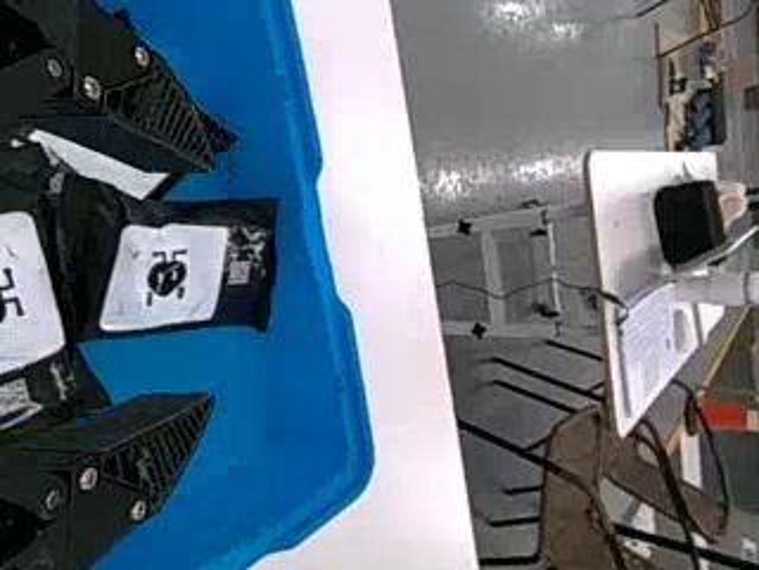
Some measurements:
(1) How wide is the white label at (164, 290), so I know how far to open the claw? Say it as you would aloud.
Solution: Sixty-one millimetres.
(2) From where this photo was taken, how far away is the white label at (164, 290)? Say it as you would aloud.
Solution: Two hundred seventy millimetres.
